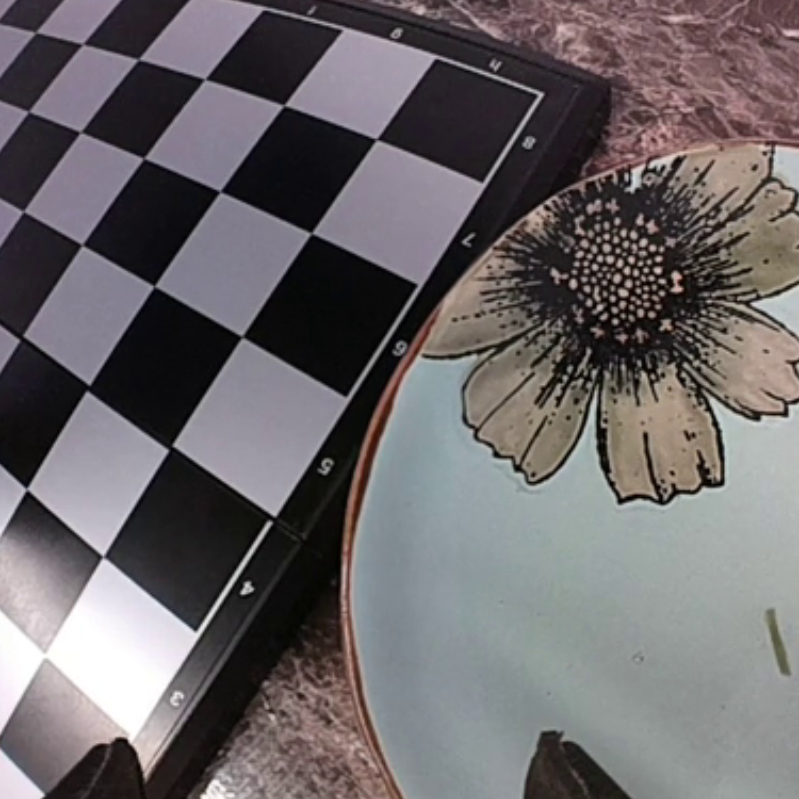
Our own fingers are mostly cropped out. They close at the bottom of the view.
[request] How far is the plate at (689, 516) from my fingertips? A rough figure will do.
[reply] 10 centimeters.
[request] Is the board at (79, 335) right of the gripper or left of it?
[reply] I'd say left.
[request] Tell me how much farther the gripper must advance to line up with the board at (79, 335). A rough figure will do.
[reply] 12 centimeters from the fingertips.
